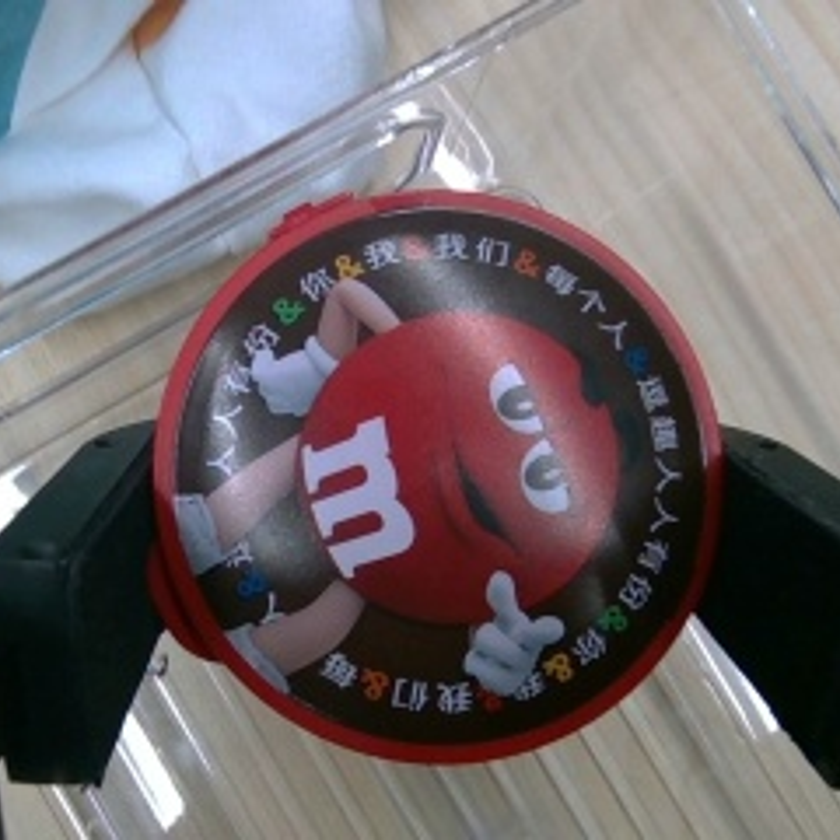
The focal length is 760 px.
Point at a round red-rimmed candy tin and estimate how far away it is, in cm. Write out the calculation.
Position in the image: (435, 432)
Endpoints: (437, 194), (437, 761)
Span in pixels = 761 - 194 = 567 px
Real span ≈ 5.5 cm
Depth = focal length * real span / span in pixels = 760 * 5.5 / 567 = 7.4 cm
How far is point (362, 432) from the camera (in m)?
0.07
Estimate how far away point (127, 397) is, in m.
0.16
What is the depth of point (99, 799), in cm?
15.5
